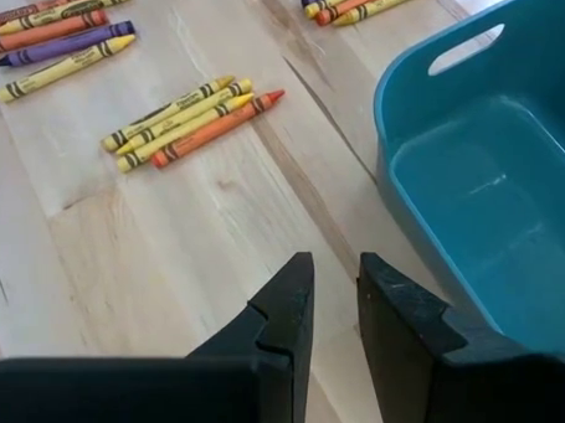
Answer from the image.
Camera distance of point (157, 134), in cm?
The camera is 24.7 cm from point (157, 134).

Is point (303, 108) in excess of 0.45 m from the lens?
no

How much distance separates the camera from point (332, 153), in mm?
Its depth is about 247 mm.

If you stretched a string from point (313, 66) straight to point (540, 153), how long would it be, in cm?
Straight line: 15.2 cm.

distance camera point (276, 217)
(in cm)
It's roughly 23.6 cm from the lens.

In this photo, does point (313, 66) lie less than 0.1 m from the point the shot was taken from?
no

